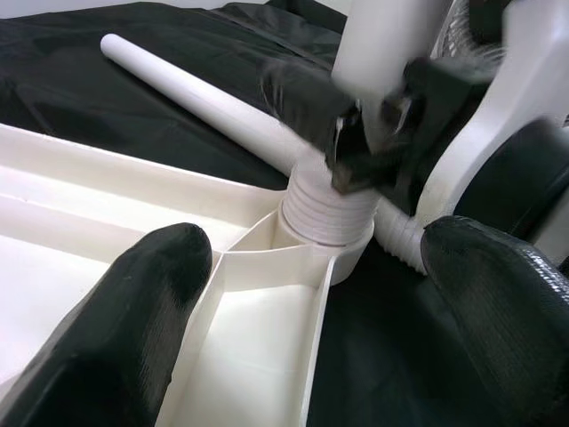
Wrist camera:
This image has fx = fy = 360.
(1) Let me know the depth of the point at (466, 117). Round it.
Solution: Its depth is about 10 cm.
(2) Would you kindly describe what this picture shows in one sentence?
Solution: A white rod with a threaded end stands at a round socket in the corner of a white ridged panel, with another white rod lying on a dark sheet behind it and robot gripper parts in view.
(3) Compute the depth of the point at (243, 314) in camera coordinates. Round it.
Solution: 18 cm from the camera.
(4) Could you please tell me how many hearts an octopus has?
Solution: Three hearts
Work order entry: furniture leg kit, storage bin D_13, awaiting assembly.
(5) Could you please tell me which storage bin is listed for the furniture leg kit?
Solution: The furniture leg kit is listed in storage bin D_13.
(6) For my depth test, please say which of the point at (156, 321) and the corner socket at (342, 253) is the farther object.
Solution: The corner socket at (342, 253) is deeper.
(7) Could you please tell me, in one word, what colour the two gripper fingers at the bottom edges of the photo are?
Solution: Black
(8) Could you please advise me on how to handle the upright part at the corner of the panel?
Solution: Keep it straight and turn it gently so that the threads do not cross.
